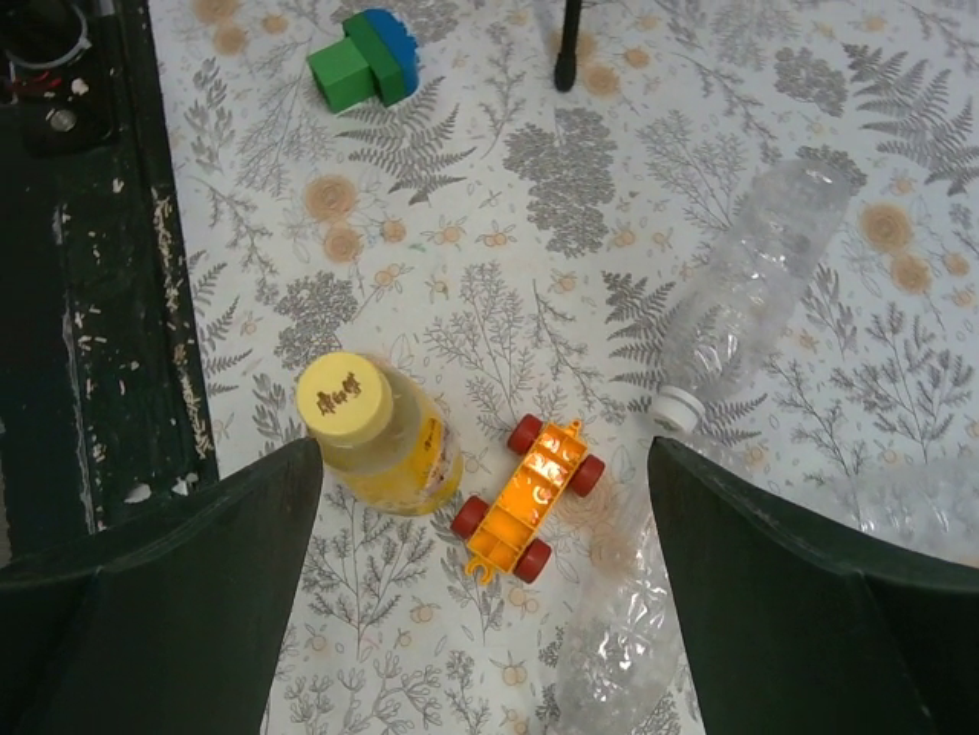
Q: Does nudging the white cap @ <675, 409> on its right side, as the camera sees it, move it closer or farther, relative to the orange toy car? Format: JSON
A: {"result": "closer"}
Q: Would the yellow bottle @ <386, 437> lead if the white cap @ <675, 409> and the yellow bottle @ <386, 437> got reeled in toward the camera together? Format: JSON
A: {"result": "yes"}
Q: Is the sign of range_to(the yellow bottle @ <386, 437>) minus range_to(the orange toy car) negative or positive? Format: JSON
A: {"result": "negative"}
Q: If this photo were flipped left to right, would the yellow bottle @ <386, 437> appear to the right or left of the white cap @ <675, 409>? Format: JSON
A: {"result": "right"}
